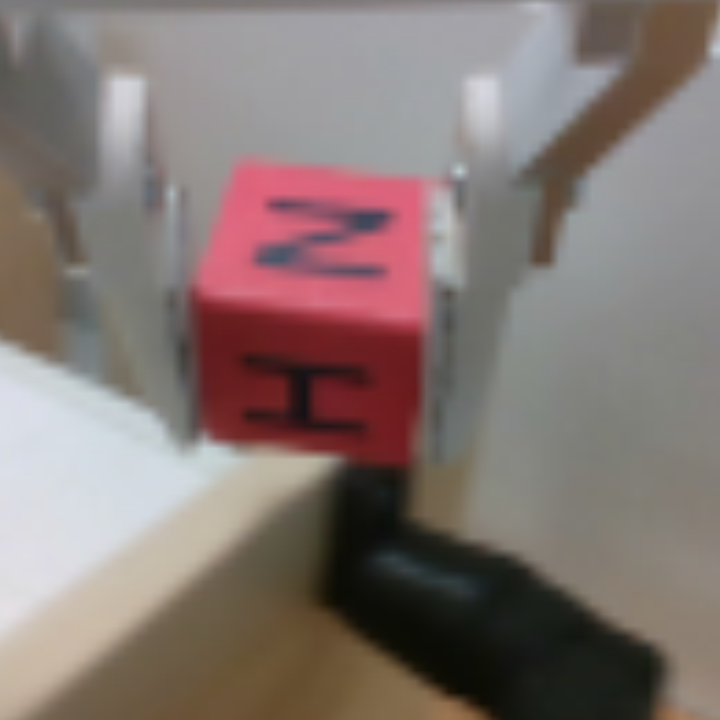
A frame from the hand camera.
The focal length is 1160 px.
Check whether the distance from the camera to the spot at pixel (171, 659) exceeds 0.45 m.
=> Nope
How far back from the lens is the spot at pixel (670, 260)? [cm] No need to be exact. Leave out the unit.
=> 36
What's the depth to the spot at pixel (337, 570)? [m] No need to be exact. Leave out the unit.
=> 0.26
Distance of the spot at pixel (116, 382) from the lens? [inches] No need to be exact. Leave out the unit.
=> 20
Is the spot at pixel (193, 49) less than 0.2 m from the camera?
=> Nope
